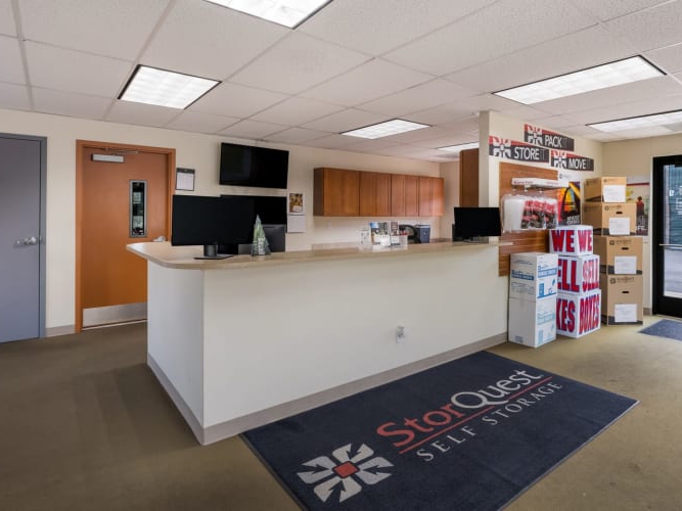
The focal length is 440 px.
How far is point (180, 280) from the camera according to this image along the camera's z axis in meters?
3.24

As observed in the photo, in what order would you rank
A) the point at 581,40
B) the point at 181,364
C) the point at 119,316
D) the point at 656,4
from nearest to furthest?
the point at 656,4
the point at 581,40
the point at 181,364
the point at 119,316

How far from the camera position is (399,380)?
142 inches

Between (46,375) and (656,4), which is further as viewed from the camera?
(46,375)

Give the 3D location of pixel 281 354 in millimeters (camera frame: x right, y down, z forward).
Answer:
(-381, 667, 3052)

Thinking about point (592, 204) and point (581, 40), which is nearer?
point (581, 40)

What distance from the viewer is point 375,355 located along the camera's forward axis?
3527 millimetres

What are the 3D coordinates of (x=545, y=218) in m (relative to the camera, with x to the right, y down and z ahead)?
(2.45, -0.45, 4.96)

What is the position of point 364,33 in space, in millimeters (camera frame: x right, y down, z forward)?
(158, -1371, 2712)

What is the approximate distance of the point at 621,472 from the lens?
2188 mm

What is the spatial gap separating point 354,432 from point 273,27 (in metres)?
2.54

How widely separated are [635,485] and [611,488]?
0.42ft

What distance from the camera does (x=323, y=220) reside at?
7218mm

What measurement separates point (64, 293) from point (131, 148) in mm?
1854

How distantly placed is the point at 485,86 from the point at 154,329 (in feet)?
11.6

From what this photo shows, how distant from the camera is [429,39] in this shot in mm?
2737

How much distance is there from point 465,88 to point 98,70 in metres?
2.91

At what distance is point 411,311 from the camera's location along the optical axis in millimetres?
3746

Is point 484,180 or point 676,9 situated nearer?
point 676,9

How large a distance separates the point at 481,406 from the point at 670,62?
2.86m

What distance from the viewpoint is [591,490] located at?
2.07 metres

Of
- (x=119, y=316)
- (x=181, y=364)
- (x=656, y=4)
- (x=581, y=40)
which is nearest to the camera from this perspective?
(x=656, y=4)

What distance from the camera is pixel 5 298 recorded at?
207 inches
